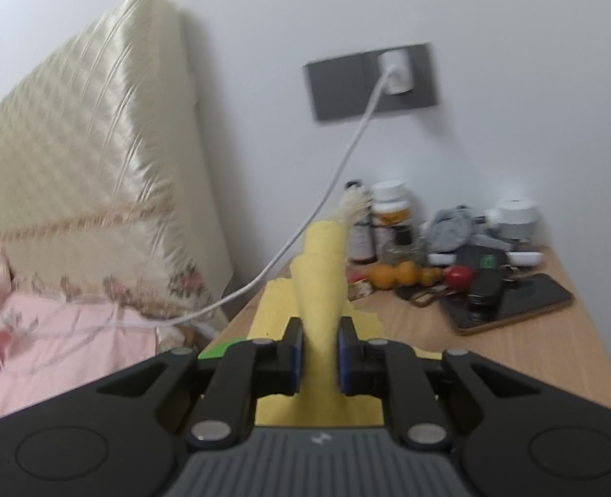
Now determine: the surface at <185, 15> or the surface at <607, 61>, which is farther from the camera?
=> surface at <185, 15>
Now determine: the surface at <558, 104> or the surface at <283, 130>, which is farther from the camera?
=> surface at <283, 130>
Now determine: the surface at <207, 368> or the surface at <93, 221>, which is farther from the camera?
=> surface at <93, 221>
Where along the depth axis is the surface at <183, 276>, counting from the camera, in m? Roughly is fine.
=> 0.52
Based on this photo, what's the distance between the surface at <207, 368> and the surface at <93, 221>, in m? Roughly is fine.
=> 0.54
